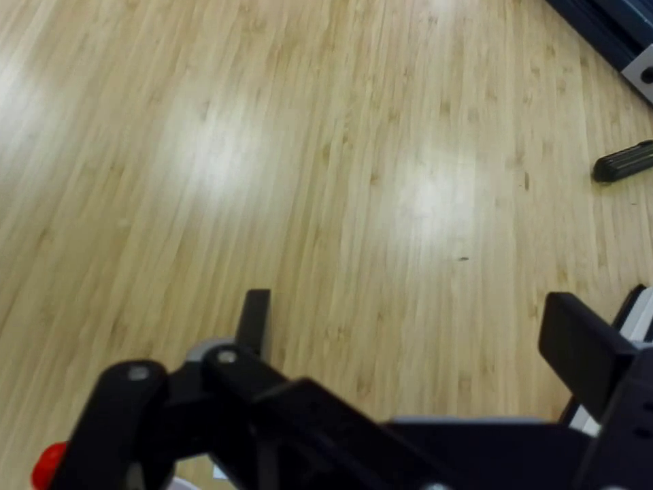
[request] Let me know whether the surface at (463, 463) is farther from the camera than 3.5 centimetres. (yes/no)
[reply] Yes.
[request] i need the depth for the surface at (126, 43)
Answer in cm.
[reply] 34.4 centimetres.
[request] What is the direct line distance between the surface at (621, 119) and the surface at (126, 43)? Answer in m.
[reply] 0.403 metres.
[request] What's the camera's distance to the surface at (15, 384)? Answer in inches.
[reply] 10.0 inches.
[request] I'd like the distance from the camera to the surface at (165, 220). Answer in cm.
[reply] 30.5 centimetres.
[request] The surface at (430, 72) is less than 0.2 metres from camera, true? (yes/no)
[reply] No.
